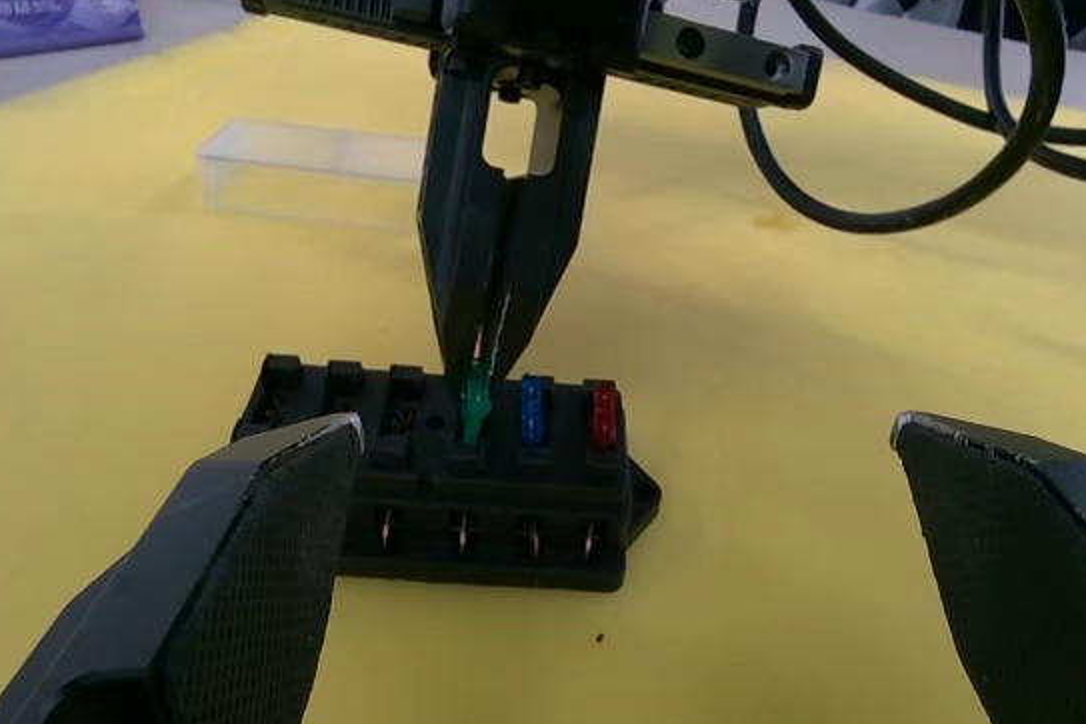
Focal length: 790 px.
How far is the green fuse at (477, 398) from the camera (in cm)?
18.2
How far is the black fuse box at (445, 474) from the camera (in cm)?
18.4
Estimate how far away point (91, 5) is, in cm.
45.6
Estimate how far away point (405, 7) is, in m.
0.162
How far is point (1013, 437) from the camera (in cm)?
8.6
